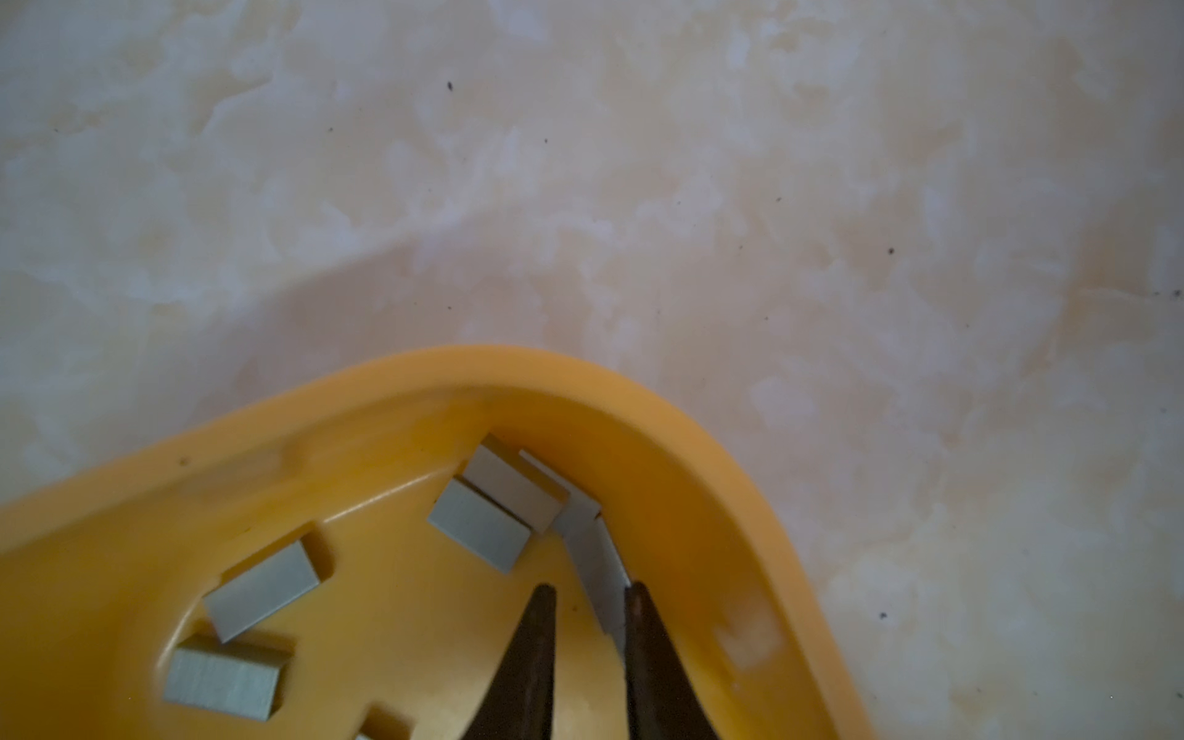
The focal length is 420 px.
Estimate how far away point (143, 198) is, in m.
0.122
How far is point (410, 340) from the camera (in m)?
0.124
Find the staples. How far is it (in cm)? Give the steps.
Location: (480, 535)
Edge pixels: (439, 497), (520, 553)
Apparent span = √((520 - 439)² + (553 - 497)²) = 98 px
Real span ≈ 2.5 cm
Distance = focal length · real span / apparent span = 420 · 2.5 / 98 = 10.7 cm
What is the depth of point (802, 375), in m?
0.129
